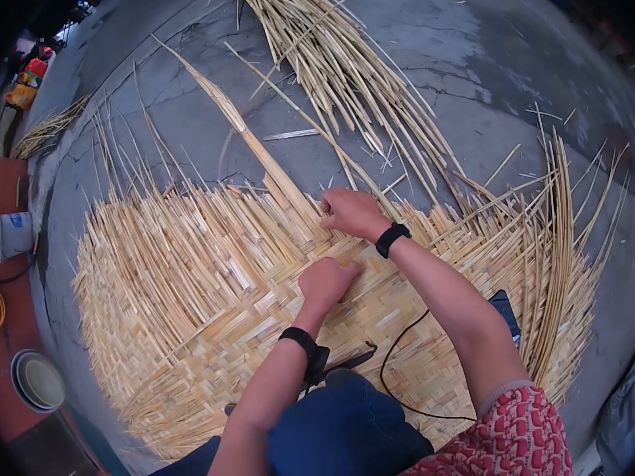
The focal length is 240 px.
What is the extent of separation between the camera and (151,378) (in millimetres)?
581

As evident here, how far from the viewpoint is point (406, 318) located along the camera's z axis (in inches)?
18.63

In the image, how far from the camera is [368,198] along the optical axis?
0.42 meters

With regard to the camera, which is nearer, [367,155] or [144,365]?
[367,155]

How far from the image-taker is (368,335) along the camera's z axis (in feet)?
1.59

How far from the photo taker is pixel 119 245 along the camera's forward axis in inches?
22.76

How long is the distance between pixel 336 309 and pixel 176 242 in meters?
0.42

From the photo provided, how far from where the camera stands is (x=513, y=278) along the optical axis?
434 millimetres

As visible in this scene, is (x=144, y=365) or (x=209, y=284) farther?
(x=144, y=365)

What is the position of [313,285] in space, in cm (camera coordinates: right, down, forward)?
(-0.7, 8.5, 43.1)

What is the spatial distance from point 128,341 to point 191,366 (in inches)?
12.34

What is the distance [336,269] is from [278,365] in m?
0.20

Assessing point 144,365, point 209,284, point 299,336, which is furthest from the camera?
point 144,365

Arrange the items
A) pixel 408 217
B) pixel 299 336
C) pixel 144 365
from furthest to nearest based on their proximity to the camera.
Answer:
pixel 144 365
pixel 408 217
pixel 299 336

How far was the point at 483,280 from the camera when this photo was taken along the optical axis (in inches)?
17.44

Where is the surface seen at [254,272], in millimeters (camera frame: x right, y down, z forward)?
(-136, 73, 508)

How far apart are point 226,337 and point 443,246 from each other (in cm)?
52.4

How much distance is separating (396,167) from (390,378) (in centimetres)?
47.7

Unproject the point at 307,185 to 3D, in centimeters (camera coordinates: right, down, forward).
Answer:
(-2.2, -11.1, 50.8)

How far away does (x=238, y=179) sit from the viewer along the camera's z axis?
0.53m

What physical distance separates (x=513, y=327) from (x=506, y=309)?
5.7cm

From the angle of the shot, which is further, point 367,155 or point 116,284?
point 116,284

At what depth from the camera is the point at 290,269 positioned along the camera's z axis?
499 mm
